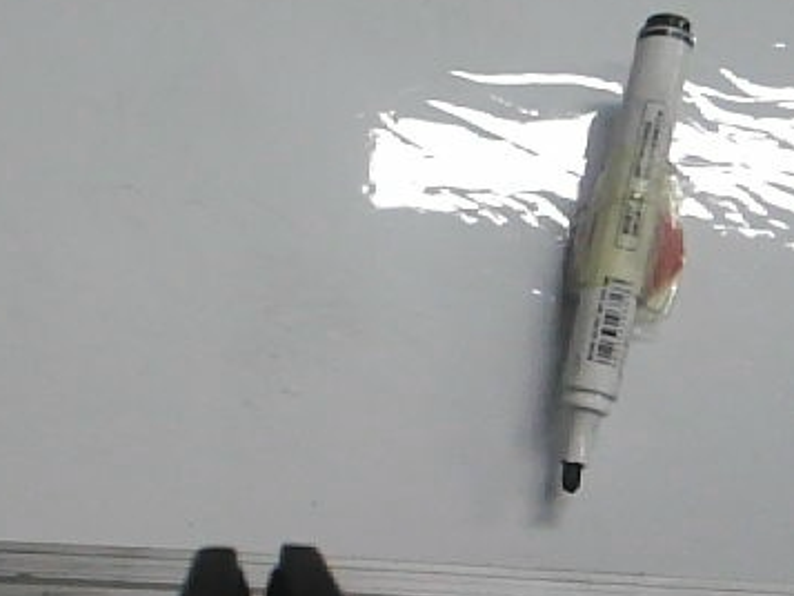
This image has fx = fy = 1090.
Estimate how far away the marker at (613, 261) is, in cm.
30.2
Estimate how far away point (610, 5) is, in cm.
34.2
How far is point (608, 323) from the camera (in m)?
0.286
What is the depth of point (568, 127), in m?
0.329
